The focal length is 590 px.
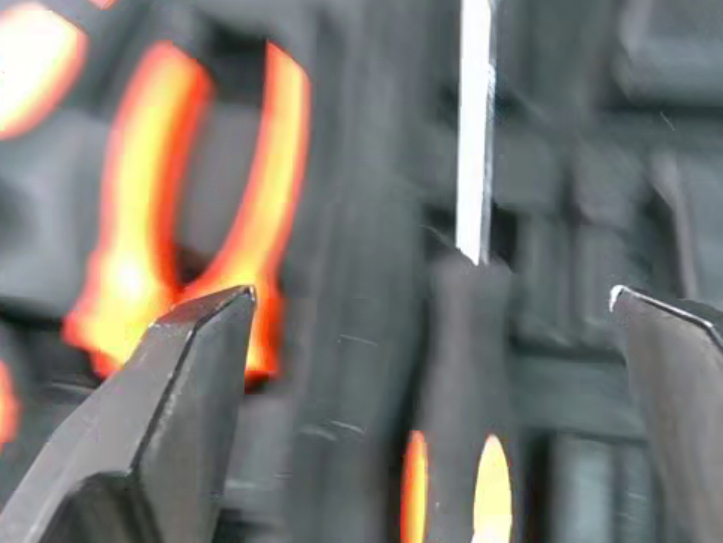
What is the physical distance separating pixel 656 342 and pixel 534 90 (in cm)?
7.6

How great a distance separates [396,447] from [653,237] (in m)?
0.079

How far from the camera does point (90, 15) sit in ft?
0.538

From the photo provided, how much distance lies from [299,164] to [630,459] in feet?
0.334

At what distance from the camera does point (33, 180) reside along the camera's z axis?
0.150m

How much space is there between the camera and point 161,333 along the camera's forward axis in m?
0.108

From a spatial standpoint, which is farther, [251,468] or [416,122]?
[416,122]

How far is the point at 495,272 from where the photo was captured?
0.135m

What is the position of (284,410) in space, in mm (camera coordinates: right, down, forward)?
(-16, 29, 124)

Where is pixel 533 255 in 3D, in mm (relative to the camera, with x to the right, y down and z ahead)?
(41, -4, 140)

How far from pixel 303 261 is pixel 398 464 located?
0.161 feet

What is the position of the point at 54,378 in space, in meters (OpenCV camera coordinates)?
(-0.070, 0.025, 0.137)

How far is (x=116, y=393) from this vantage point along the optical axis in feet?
0.251

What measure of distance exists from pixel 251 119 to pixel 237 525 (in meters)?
0.100

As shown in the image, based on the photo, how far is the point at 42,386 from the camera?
0.443ft

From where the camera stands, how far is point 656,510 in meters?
0.122

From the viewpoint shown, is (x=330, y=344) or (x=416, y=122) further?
(x=416, y=122)

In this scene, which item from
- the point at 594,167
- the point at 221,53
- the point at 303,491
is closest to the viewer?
the point at 303,491

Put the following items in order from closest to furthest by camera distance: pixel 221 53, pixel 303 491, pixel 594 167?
pixel 303 491 → pixel 594 167 → pixel 221 53

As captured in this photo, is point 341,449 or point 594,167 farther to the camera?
point 594,167

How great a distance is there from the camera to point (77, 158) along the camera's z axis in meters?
0.151

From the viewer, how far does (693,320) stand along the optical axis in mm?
100

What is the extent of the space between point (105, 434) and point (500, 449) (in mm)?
77
